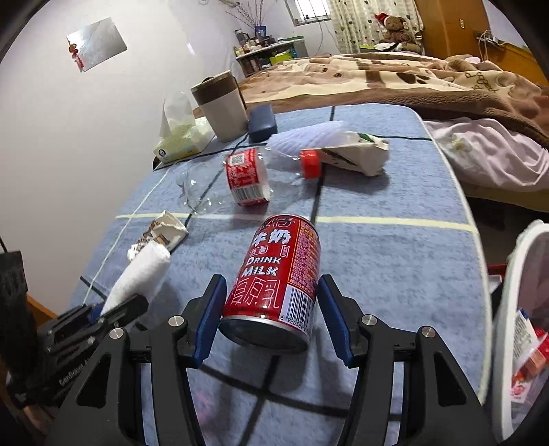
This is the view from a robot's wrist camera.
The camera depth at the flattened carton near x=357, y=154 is 187 millimeters.
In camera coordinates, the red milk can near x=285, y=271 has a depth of 107 millimeters.
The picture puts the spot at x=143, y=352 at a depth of 59 millimeters.
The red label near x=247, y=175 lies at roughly 195 millimeters from the camera.
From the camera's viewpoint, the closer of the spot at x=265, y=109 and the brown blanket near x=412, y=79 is the spot at x=265, y=109.
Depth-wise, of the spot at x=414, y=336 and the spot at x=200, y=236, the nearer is the spot at x=414, y=336.
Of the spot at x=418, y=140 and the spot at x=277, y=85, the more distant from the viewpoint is the spot at x=277, y=85.
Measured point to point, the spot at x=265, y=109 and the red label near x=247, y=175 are 274 millimeters apart.
